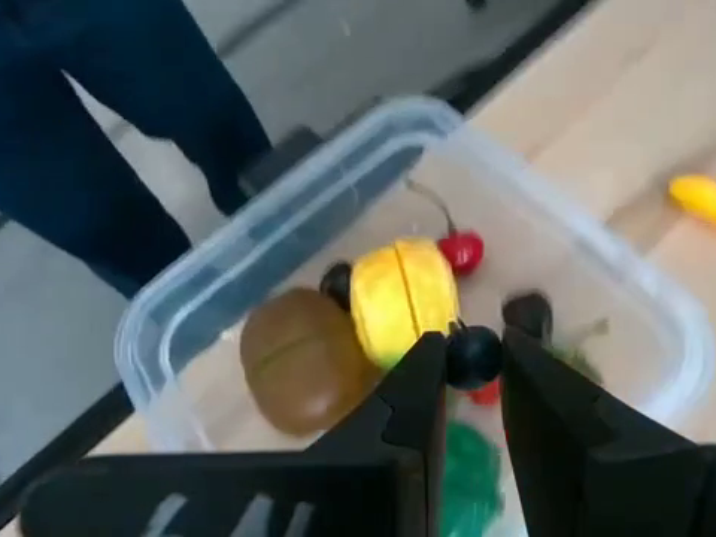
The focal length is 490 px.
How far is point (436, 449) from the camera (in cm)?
7.6
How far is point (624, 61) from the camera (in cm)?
29.2
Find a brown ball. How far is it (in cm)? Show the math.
Location: (311, 373)
Endpoints: (250, 391), (354, 332)
Size in pixels = √((354 − 250)² + (391 − 332)²) = 120 px
True size ≈ 4.8 cm
Depth = focal length × true size ÷ size in pixels = 490 × 4.8 ÷ 120 = 19.6 cm
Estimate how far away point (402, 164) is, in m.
0.271
